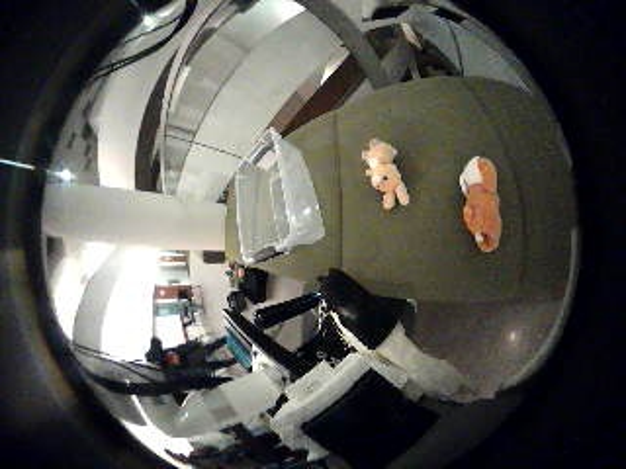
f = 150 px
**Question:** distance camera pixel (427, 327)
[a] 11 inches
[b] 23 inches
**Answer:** b

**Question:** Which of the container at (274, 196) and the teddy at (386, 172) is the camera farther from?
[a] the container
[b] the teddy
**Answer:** a

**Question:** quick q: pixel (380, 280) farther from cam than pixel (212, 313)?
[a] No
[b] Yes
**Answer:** a

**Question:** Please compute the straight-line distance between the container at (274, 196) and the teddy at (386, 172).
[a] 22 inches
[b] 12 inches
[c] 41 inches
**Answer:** a

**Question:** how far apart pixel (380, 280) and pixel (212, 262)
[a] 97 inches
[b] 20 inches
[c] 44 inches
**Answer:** a

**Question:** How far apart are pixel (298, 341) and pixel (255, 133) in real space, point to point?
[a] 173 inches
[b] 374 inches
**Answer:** a

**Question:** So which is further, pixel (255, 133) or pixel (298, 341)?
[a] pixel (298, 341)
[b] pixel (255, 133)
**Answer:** b

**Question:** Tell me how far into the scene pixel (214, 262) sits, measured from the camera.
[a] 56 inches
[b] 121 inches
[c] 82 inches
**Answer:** c

